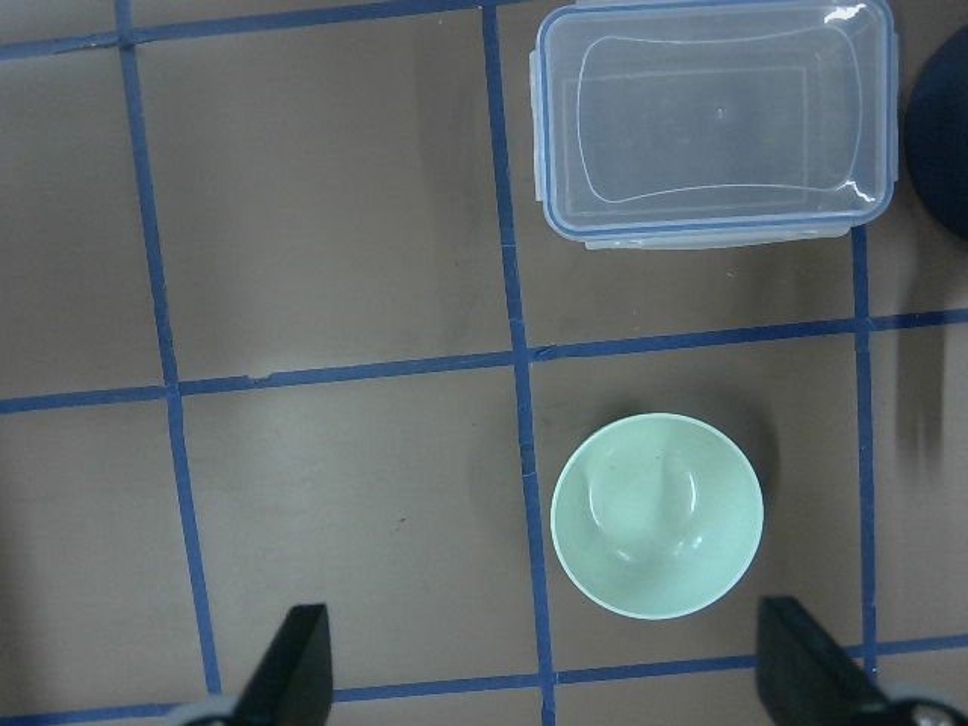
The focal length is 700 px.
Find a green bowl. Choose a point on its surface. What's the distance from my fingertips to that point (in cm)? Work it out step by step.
Where the fingertips would meet: pixel (538, 616), depth ~ 16.0 cm
Green bowl: pixel (657, 505), depth ~ 49.8 cm
Ahead = object depth - fingertip depth = 49.8 - 16.0 = 33.8 cm
Right of the fingertips ~ 10.9 cm
Down from the fingertips ~ 4.4 cm
Total distance = sqrt(ahead**2 + right**2 + down**2) = sqrt(33.8**2 + 10.9**2 + 4.4**2) = 35.8 cm
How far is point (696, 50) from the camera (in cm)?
40.6
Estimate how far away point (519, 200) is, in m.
0.48
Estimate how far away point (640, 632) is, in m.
0.51
